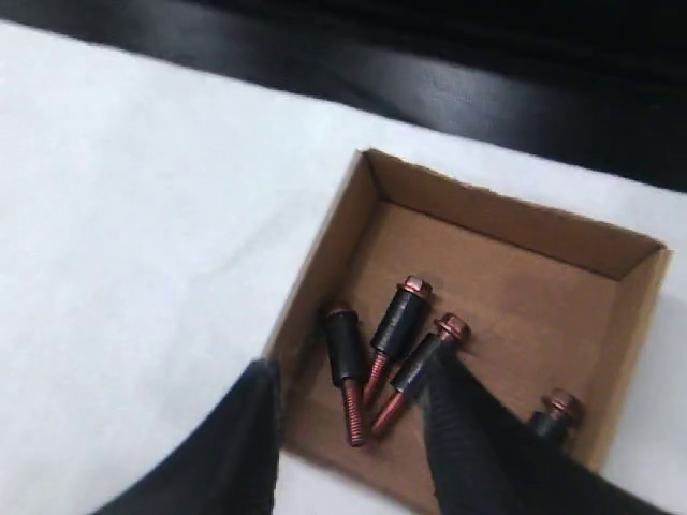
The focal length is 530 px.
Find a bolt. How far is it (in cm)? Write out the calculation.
Position in the image: (402, 321)
Edges: (364, 399), (421, 279)
Size in the image = √((421 - 364)² + (399 - 279)²) = 133 px
True size ≈ 7.8 cm
Distance = focal length · true size / size in the image = 530 · 7.8 / 133 = 31.1 cm
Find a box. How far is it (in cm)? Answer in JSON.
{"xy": [554, 289], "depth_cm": 31.8}
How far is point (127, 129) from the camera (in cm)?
43.3
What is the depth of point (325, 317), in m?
0.323
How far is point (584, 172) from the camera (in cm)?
34.6
